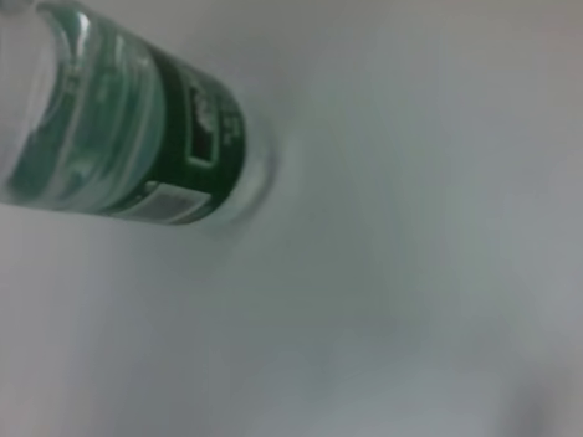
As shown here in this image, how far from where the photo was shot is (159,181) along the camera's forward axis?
0.233 metres

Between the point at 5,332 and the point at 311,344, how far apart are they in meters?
0.145

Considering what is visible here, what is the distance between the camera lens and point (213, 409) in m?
0.300

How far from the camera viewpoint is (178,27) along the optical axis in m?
0.322

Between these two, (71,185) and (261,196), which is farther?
(261,196)

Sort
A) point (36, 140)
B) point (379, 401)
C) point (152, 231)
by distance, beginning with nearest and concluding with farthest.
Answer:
point (36, 140), point (379, 401), point (152, 231)

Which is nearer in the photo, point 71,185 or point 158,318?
point 71,185

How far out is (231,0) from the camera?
0.313m

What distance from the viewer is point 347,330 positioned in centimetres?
28.1

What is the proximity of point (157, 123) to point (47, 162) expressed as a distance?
0.036 meters

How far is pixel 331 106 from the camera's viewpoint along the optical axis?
0.292 meters

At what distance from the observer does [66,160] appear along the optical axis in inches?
7.89

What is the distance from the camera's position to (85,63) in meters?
0.198

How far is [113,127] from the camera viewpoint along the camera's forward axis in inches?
8.18

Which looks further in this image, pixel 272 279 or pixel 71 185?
pixel 272 279

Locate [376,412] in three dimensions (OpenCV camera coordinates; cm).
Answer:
(3.1, 7.2, 27.4)

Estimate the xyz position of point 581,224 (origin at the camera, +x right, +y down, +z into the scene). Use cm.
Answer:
(9.9, 0.2, 25.2)

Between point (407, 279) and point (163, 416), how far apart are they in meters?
0.116

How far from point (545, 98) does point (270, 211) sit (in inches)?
4.37

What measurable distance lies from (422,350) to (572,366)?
52mm

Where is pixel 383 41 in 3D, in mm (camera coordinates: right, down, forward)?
(35, -67, 287)

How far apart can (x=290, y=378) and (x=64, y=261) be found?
0.380 feet

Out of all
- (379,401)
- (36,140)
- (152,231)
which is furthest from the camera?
(152,231)
